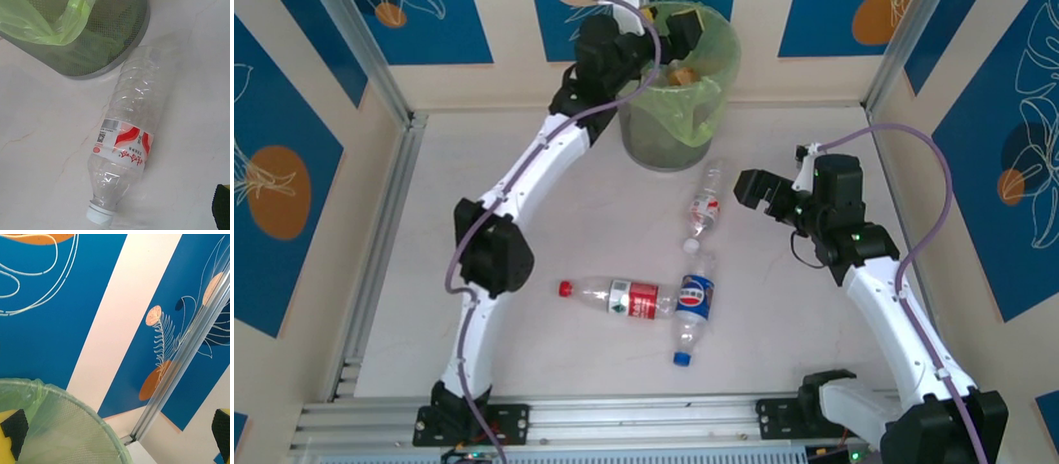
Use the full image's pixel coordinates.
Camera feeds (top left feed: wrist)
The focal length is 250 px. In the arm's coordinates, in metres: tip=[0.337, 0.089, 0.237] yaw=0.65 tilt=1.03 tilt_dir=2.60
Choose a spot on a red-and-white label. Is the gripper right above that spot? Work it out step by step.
Red-and-white label: at (131, 138)
Going straight down, the gripper lands at: (199, 216)
Error right in the picture: about -0.049 m
Error up in the picture: about 0.080 m
Picture right, in the arm's axes = (cos(yaw), sin(yaw)) = (cos(0.65), sin(0.65)) = (0.796, 0.605)
Picture up, in the arm's axes = (-sin(yaw), cos(yaw)) = (-0.605, 0.796)
Move = error right * picture right + error up * picture up = -0.049 * (0.796, 0.605) + 0.080 * (-0.605, 0.796) = (-0.087, 0.034) m
Target = tip + move = (0.337, 0.089) + (-0.087, 0.034) = (0.250, 0.123) m
Length of the move = sqrt((-0.087)^2 + 0.034^2) = 0.093 m
Lined up (within 0.02 m)? 0.093 >= 0.02, so no
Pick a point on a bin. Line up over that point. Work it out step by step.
Bin: at (97, 32)
Going straight down, the gripper lands at: (199, 216)
Error right in the picture: about -0.076 m
Error up in the picture: about 0.229 m
Picture right, in the arm's axes = (cos(yaw), sin(yaw)) = (cos(0.65), sin(0.65)) = (0.796, 0.605)
Picture up, in the arm's axes = (-sin(yaw), cos(yaw)) = (-0.605, 0.796)
Move = error right * picture right + error up * picture up = -0.076 * (0.796, 0.605) + 0.229 * (-0.605, 0.796) = (-0.199, 0.136) m
Target = tip + move = (0.337, 0.089) + (-0.199, 0.136) = (0.138, 0.225) m
Length of the move = sqrt((-0.199)^2 + 0.136^2) = 0.241 m
Lined up to begin with (within 0.02 m)? 0.241 >= 0.02, so no
